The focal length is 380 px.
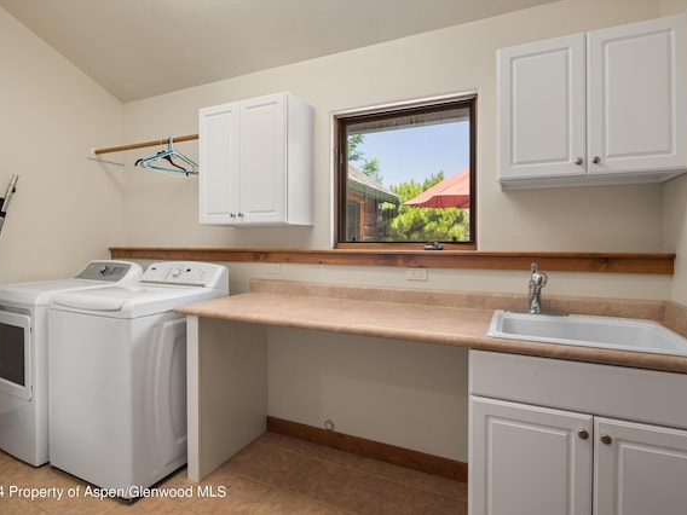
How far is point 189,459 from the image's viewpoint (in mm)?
1984

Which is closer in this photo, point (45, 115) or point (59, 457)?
point (59, 457)

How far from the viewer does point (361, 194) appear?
2.39 metres

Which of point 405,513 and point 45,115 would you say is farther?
point 45,115

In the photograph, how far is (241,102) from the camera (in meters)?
2.23

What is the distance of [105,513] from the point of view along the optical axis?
1720 millimetres

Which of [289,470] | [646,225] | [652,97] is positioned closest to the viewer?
[652,97]

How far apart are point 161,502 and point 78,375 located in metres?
0.73

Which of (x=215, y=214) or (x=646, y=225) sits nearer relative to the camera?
(x=646, y=225)

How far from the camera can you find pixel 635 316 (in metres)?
1.67

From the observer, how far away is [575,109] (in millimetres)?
1496

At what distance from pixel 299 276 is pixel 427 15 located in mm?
1612

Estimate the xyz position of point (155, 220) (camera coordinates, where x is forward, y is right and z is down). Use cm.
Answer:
(304, -148, -29)

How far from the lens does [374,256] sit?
2202 millimetres

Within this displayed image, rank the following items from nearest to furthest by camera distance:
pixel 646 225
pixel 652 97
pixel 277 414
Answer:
1. pixel 652 97
2. pixel 646 225
3. pixel 277 414

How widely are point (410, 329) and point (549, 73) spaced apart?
3.82 feet

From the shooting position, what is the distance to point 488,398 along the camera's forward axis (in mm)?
1312

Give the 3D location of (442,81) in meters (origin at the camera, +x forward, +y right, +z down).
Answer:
(2.05, 0.53, -0.94)

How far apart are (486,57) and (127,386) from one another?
92.8 inches

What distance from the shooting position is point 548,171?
1.54 meters

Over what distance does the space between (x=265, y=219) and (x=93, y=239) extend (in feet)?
5.66

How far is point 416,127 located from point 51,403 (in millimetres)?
2479

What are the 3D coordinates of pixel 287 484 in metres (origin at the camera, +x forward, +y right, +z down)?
(1.96, -0.29, 1.15)
